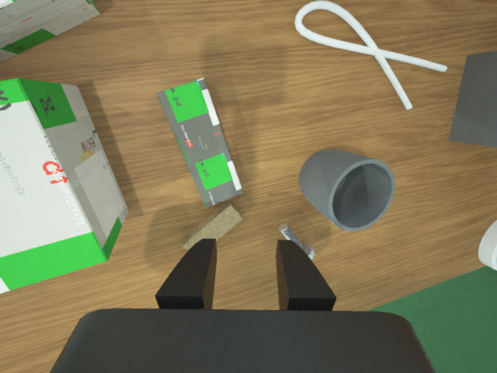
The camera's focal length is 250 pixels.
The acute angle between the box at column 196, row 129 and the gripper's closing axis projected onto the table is 72°.
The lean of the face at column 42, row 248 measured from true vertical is 90°.
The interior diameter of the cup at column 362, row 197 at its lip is 2.1 inches.
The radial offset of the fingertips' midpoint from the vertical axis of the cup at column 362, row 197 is 4.0 inches.
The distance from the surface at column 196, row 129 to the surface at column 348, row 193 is 6.2 inches.
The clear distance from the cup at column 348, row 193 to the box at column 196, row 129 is 2.2 inches.
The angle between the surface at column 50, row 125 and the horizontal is 90°.
